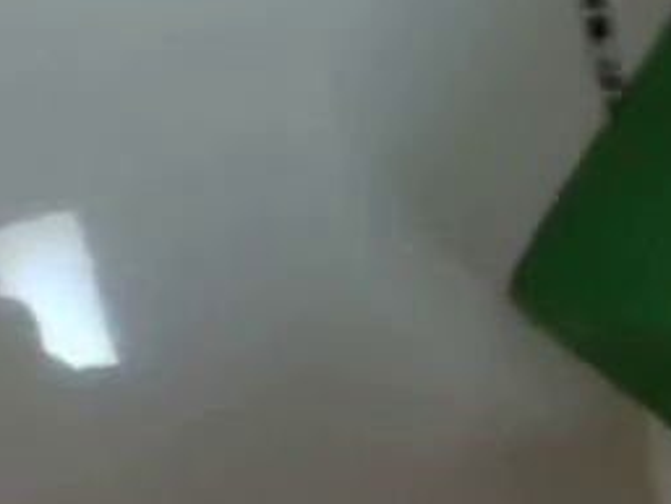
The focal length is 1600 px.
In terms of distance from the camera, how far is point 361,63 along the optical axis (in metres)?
0.133

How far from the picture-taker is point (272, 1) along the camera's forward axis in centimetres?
13.0

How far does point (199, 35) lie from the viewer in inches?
5.00

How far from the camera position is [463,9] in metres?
0.137

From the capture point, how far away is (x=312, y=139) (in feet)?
0.432

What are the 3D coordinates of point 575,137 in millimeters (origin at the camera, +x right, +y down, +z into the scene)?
(21, -10, 142)

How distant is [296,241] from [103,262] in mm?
17

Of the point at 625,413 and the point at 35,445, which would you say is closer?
the point at 35,445

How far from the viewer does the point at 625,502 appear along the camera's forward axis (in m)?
0.146

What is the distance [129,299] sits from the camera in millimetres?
126

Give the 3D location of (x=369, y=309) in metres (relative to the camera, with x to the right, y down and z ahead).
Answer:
(0.003, 0.005, 0.135)

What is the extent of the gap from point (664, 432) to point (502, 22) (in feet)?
0.129

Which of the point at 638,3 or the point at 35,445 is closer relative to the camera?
the point at 35,445

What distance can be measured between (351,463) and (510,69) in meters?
0.036

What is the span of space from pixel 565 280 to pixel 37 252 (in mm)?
43

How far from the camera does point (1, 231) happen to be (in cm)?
12.1

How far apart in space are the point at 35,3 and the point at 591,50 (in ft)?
0.164

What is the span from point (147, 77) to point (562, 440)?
0.049 m

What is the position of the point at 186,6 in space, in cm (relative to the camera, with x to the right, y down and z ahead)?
(-1.2, -2.0, 12.6)

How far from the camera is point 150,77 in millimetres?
125
